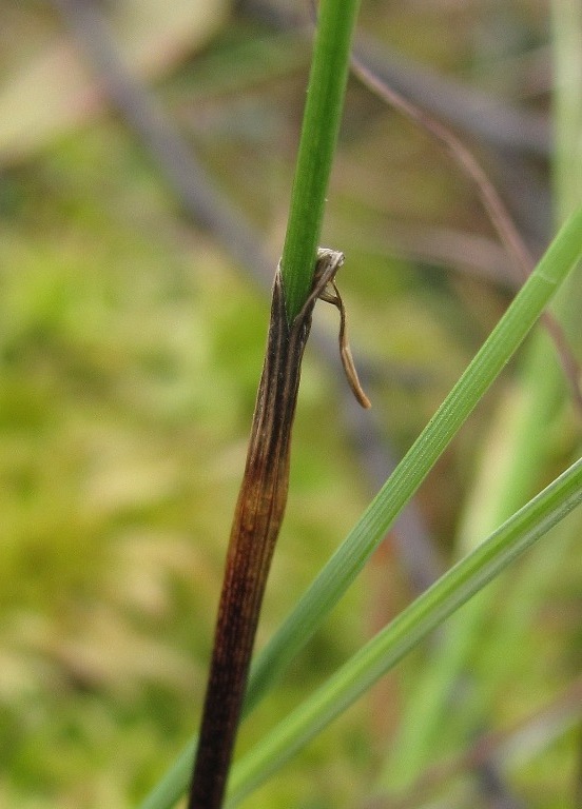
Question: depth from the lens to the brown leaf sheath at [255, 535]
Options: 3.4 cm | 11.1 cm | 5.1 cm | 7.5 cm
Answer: 7.5 cm

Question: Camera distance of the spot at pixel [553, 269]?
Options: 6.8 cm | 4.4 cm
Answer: 6.8 cm

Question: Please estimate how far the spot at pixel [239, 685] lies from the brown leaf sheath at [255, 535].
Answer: 1.0 cm

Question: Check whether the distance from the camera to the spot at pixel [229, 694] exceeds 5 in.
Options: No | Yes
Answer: No

